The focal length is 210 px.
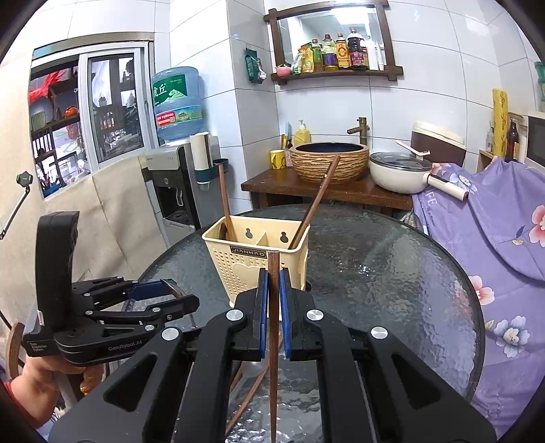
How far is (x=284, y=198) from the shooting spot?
3.625 feet

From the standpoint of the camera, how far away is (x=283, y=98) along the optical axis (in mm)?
1166

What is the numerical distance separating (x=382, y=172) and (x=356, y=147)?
33.5 centimetres

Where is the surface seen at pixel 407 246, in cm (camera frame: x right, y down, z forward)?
(34.2, 6.7, 44.7)

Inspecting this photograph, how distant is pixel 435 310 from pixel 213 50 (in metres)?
1.324

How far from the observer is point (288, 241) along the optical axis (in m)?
0.319

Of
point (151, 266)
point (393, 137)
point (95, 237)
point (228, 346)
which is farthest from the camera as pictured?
point (393, 137)

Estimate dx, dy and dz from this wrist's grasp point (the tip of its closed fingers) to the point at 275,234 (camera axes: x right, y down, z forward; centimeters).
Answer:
(0.4, -1.4, 19.4)

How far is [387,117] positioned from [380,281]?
97.9 cm

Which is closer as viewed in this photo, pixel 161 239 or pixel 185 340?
pixel 185 340

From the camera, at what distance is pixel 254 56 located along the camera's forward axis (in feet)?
2.933

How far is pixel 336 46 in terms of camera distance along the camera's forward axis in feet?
2.605

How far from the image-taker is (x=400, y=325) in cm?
26.8

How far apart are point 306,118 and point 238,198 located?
64.1cm

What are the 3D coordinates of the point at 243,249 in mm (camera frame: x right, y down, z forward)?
(-37, 39, 268)

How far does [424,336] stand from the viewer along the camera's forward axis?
0.766 ft

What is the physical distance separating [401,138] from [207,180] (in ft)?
3.453

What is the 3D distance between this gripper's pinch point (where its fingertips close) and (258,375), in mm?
209

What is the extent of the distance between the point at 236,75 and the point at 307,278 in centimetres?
97.8

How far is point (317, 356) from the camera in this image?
2.51 inches

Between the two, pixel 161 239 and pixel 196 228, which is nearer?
pixel 196 228

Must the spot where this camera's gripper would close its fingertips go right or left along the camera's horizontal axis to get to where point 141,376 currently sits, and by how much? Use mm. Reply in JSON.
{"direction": "left", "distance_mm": 44}

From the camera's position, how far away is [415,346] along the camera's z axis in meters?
0.225

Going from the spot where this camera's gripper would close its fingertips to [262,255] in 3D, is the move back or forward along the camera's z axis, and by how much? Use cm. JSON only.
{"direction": "forward", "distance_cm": 13.2}

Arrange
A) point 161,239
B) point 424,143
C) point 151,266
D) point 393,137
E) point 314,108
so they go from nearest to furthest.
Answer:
point 151,266 < point 424,143 < point 393,137 < point 314,108 < point 161,239

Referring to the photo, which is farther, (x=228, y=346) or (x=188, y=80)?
(x=188, y=80)

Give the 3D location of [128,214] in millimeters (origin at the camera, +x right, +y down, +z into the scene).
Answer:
(-798, -32, 972)
